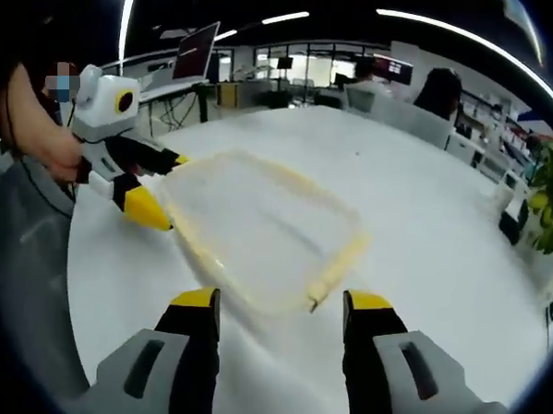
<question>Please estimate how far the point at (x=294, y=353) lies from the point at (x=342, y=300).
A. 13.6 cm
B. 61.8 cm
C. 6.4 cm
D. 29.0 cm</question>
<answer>C</answer>
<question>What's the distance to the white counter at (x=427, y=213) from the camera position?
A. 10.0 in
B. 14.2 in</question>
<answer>A</answer>
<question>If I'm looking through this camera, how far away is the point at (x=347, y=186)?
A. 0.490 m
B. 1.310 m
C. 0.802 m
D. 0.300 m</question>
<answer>D</answer>
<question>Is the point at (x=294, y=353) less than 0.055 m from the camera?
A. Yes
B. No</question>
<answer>B</answer>
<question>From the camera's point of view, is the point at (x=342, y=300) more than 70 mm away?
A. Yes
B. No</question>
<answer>A</answer>
